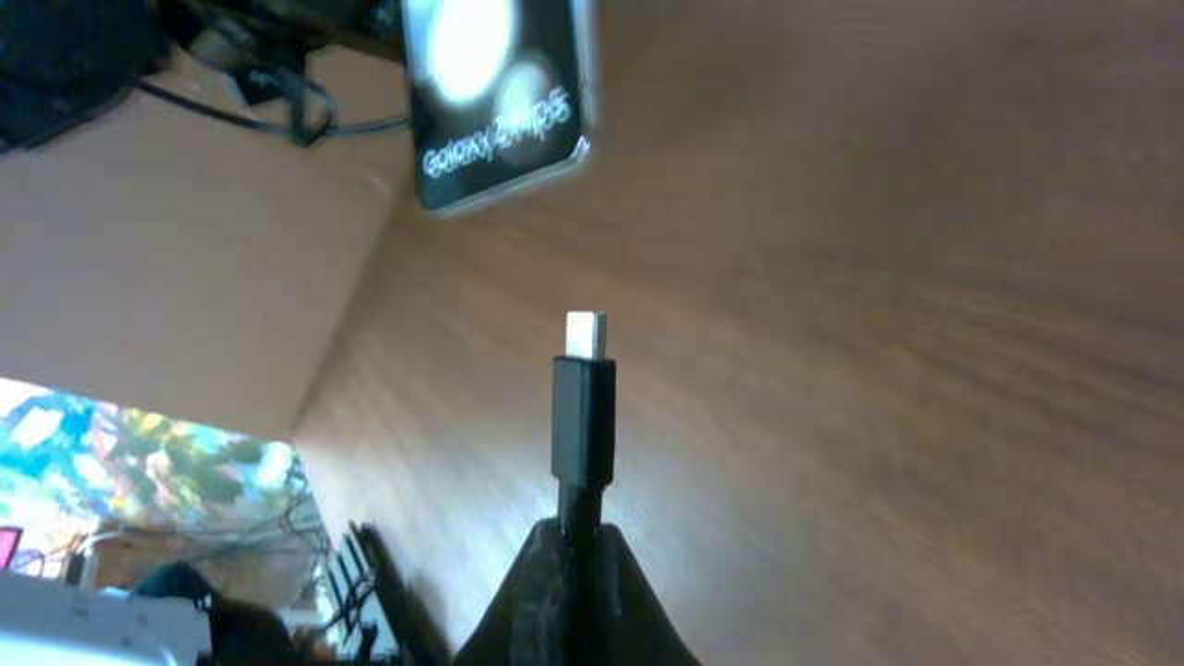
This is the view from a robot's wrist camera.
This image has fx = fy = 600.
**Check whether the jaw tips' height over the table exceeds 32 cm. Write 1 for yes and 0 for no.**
0

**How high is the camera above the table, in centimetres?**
approximately 27.2 cm

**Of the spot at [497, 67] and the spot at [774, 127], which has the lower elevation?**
the spot at [774, 127]

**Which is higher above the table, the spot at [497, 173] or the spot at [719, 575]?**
the spot at [497, 173]

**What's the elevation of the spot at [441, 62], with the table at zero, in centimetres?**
approximately 22.2 cm

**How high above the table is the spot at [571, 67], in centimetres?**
approximately 20.8 cm

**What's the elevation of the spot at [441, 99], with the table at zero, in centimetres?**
approximately 21.8 cm

